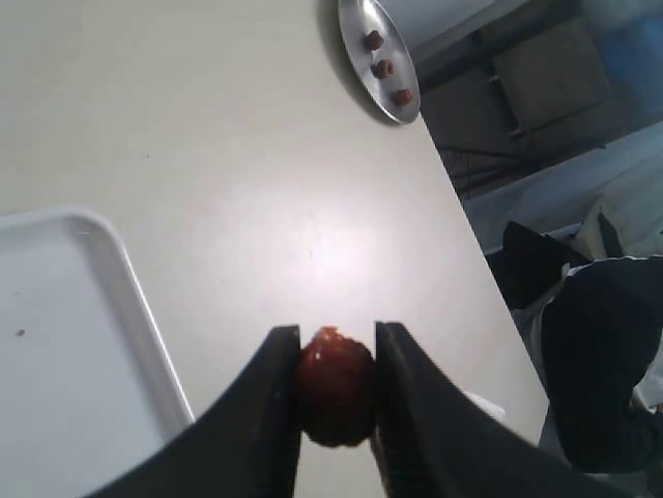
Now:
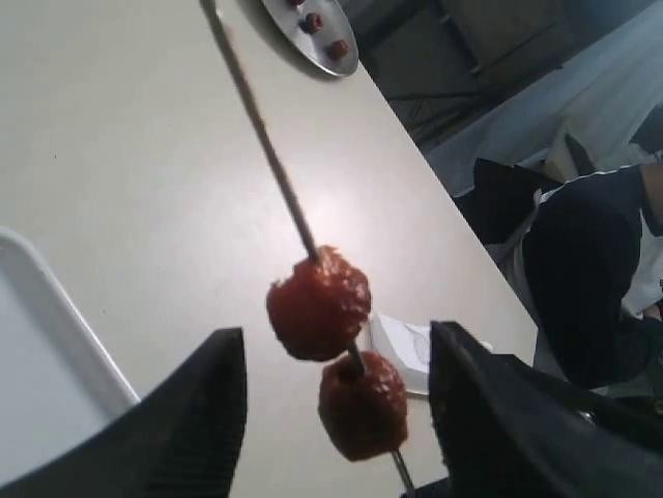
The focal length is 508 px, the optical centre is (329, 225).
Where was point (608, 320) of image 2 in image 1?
[618, 407]
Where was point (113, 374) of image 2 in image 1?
[165, 368]
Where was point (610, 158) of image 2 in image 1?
[640, 244]
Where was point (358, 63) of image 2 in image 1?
[418, 113]
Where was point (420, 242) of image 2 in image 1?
[449, 294]
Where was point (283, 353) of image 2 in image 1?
hidden
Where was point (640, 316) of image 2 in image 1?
[653, 411]
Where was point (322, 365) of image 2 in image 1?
hidden
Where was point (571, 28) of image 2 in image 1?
[617, 110]
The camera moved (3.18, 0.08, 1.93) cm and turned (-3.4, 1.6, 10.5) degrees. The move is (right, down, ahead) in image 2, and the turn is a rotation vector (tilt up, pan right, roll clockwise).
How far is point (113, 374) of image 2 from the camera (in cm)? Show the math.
In image 1: (165, 368)
Lens distortion: small
With the camera's turn undone = (165, 368) rotated by (3.4, -1.6, -10.5) degrees = (178, 366)
Parallax in x = 178 − 113 = 65 px
Pixels from centre = 178 − 329 = -151 px
Depth = (focal length × move right − pixels from centre × move ahead) ÷ parallax = (508 × 3.18 − (-151) × 1.93) ÷ 65 = (1615.44 − (-291.43)) ÷ 65 = 1906.87 ÷ 65 = 29.3 cm
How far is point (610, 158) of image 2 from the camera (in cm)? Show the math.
In image 1: (640, 244)
Lens distortion: small
With the camera's turn undone = (640, 244) rotated by (3.4, -1.6, -10.5) degrees = (617, 159)
Parallax in x = 617 − 610 = 7 px, too small to triangulate
Estimated depth ≈ 183.0 cm
